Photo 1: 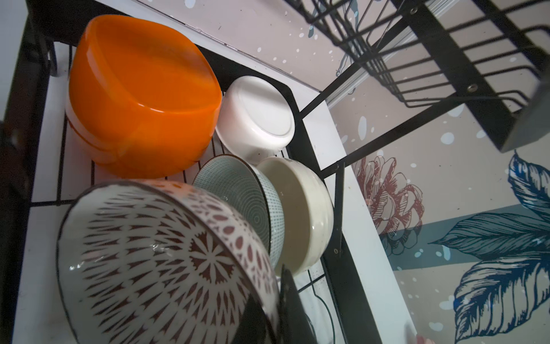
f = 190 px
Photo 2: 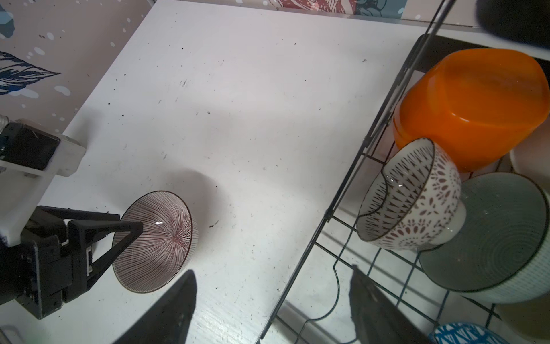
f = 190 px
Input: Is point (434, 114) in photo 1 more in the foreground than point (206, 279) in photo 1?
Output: no
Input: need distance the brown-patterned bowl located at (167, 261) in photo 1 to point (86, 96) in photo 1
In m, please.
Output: About 0.117m apart.
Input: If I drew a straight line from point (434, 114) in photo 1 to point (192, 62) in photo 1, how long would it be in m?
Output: Close to 0.224m.
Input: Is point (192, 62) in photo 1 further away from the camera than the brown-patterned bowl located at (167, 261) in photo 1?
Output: yes
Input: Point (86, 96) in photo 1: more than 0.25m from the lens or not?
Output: no
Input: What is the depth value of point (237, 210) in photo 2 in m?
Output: 0.296m from the camera.
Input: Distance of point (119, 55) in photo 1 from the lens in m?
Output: Roughly 0.127m from the viewpoint.
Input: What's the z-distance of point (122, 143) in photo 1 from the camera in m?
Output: It's roughly 0.142m from the lens.
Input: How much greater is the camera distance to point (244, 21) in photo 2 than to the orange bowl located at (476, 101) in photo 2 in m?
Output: Roughly 0.251m farther from the camera.
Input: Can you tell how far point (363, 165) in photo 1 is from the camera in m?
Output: Estimated at 0.570m.
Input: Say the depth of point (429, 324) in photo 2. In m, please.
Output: It's 0.210m away.
